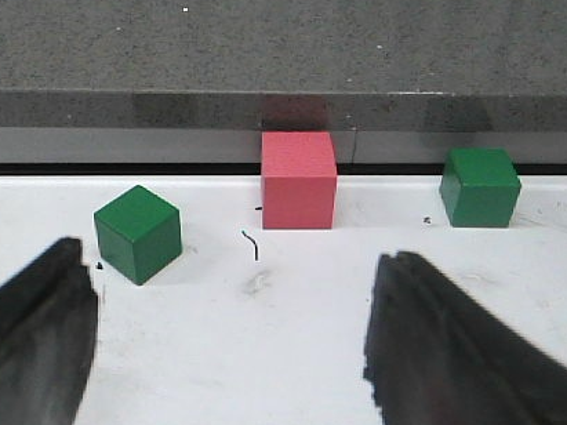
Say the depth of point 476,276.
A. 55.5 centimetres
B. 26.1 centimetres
A.
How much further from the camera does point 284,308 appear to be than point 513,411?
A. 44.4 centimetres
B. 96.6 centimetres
A.
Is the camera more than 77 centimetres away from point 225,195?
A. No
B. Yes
A.
